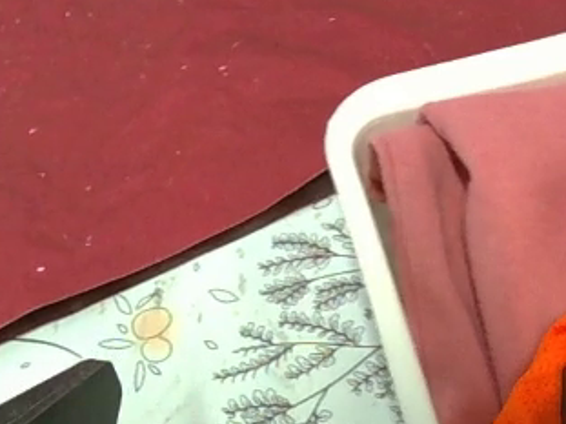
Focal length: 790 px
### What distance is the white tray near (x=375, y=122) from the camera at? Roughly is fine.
18 cm

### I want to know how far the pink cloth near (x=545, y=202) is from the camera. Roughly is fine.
16 cm

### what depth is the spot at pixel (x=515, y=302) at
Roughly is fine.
15 cm

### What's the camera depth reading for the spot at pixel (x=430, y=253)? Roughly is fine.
16 cm

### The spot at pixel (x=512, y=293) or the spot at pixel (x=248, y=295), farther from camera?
the spot at pixel (x=248, y=295)

